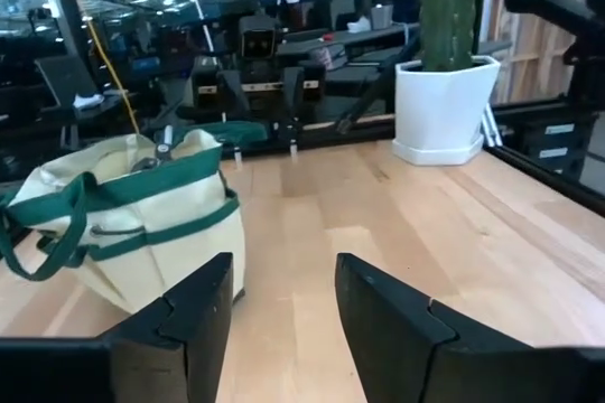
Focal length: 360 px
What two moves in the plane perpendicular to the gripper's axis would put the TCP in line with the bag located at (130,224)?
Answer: left 3.9 in / down 1.9 in
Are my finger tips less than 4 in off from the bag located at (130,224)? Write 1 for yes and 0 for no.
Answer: 0
